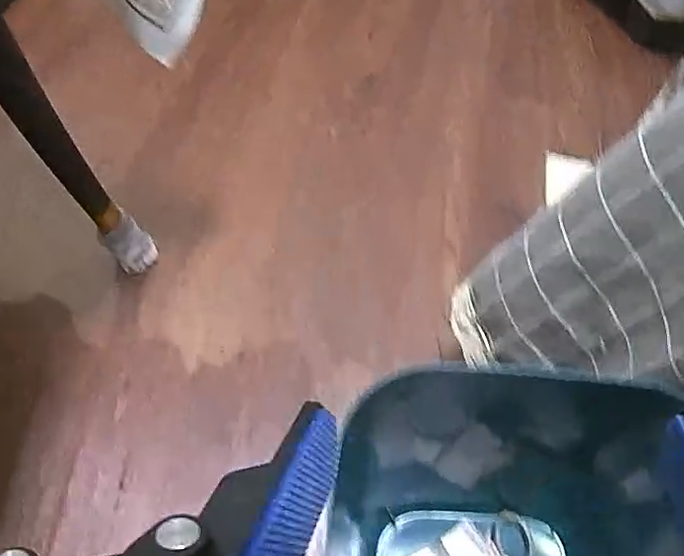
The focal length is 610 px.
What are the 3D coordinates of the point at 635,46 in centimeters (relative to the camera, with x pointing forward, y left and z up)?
(100.1, -54.3, 45.0)

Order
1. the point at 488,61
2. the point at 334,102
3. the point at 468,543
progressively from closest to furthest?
the point at 468,543, the point at 334,102, the point at 488,61

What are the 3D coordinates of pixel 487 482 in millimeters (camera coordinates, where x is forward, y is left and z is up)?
(484, -117, -175)

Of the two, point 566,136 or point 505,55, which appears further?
point 505,55

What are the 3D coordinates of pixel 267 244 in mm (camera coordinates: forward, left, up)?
(730, 91, 39)

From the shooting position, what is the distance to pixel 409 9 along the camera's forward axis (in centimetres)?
103.1

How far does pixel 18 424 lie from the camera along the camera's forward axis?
596mm

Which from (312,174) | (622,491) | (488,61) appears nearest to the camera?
(622,491)

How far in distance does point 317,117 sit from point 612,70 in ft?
1.756

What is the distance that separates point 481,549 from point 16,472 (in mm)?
488

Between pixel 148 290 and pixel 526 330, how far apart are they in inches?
17.80

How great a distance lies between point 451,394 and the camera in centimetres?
34.2

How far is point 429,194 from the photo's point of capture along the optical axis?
2.545ft

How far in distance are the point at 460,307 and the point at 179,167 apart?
473 mm

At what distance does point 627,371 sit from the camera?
35.0 centimetres

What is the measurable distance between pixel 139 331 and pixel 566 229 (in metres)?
0.486

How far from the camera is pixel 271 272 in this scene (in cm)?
70.9

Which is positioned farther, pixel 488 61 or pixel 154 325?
pixel 488 61

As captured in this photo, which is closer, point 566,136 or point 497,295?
point 497,295

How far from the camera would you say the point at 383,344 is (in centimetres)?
65.5

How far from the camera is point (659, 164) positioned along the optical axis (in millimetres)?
295

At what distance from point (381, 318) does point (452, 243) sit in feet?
0.454

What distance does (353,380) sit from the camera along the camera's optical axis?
0.633m
